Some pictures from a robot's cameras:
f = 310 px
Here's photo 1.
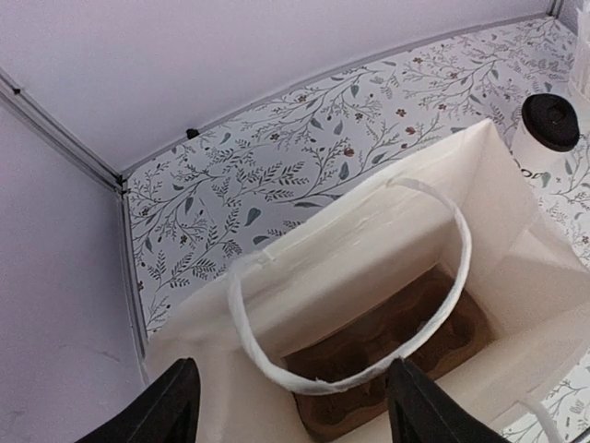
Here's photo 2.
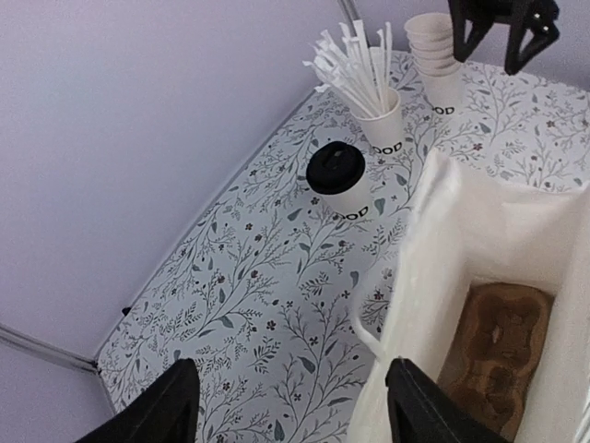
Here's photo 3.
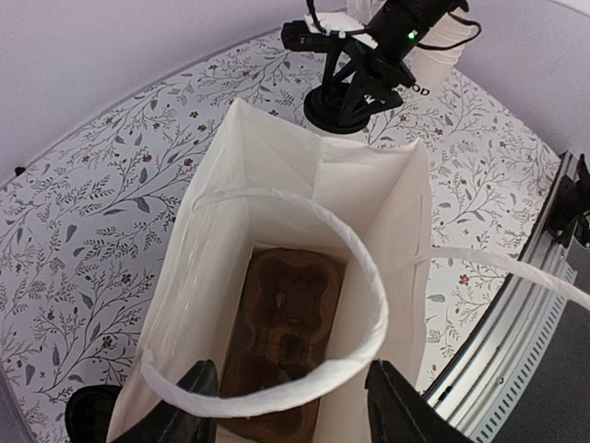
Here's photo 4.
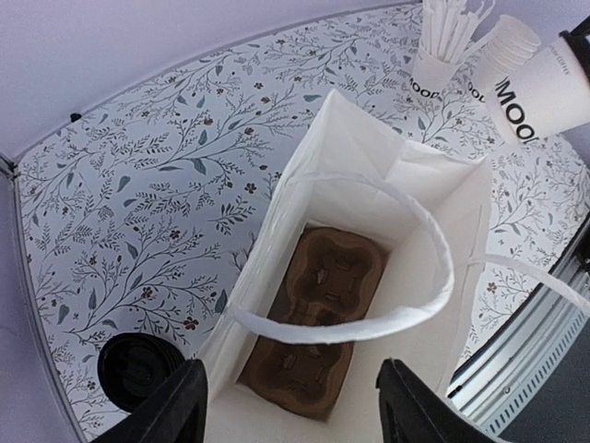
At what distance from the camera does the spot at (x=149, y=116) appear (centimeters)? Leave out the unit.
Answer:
50.4
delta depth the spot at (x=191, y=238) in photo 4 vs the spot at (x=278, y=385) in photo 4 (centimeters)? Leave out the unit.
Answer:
9.8
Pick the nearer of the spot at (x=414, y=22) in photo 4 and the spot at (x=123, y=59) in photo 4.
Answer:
spot at (x=123, y=59) in photo 4
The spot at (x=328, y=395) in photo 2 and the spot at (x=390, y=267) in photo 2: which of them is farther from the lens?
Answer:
spot at (x=390, y=267) in photo 2
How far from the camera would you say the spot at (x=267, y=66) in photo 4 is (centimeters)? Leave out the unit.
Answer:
55.7
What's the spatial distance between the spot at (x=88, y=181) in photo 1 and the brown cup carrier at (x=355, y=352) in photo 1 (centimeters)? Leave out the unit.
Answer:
54.4
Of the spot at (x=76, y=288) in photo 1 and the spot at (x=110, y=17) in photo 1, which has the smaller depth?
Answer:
spot at (x=110, y=17) in photo 1
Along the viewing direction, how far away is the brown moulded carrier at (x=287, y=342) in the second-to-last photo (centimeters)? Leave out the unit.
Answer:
32.0
